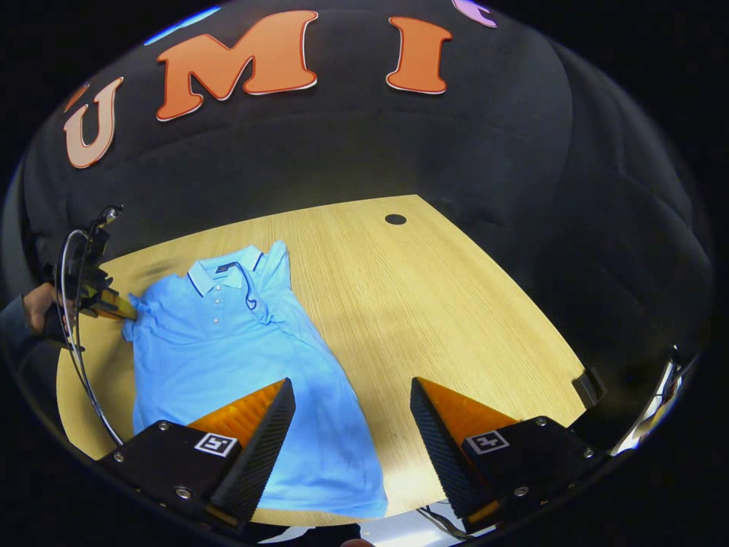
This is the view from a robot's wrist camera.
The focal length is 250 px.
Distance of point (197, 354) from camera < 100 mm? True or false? False
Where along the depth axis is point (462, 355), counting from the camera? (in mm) 295
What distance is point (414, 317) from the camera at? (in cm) 34.7
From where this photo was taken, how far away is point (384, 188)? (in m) 0.639
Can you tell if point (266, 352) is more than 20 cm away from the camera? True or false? True
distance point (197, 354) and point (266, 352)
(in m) 0.108
